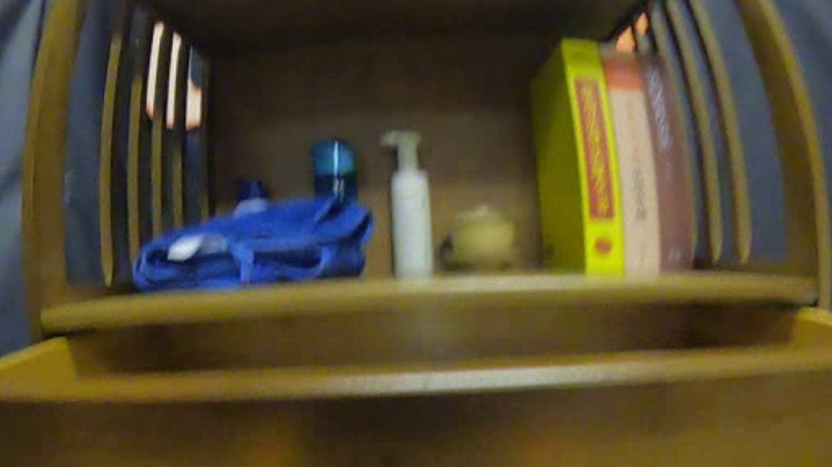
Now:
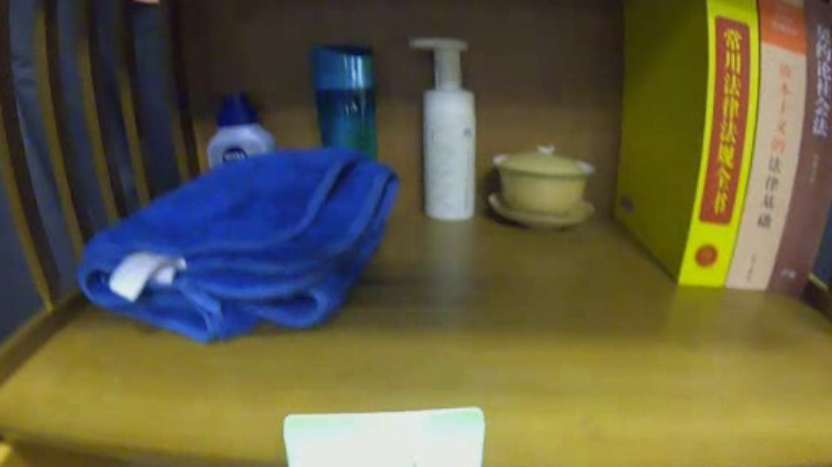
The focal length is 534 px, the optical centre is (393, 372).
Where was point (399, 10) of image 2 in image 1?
[372, 118]
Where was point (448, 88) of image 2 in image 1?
[408, 170]
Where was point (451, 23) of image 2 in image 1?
[409, 124]
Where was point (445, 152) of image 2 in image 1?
[408, 218]
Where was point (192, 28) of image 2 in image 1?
[224, 134]
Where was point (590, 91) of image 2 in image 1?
[513, 169]
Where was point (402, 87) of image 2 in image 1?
[376, 176]
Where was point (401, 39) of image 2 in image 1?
[374, 139]
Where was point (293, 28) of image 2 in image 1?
[289, 127]
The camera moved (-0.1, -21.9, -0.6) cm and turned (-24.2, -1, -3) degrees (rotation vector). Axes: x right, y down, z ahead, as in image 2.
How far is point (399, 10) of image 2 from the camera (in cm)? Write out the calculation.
Match in image 1: (372, 118)
Lens distortion: too large to triangulate
Depth ~ 44.2 cm
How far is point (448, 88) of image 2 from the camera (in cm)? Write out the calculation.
Match in image 1: (408, 170)
Lens distortion: too large to triangulate
Depth ~ 46.9 cm
